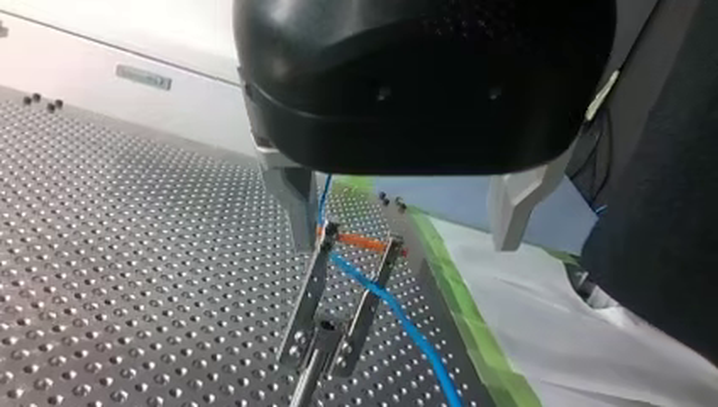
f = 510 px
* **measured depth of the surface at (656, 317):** 0.75 m
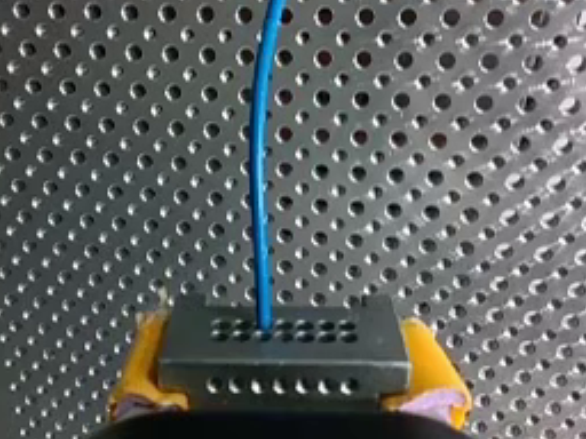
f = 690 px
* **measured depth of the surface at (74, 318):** 0.44 m
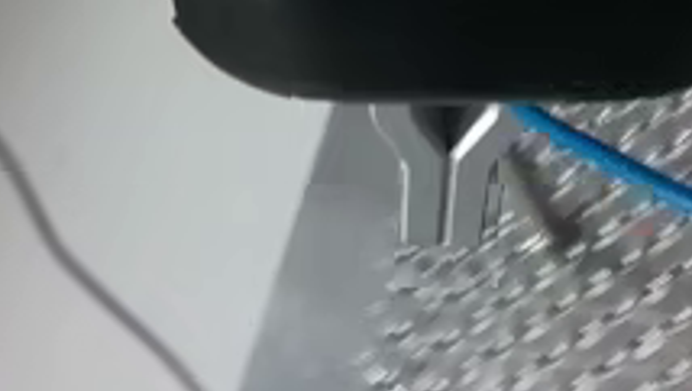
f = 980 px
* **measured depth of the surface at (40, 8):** 0.56 m
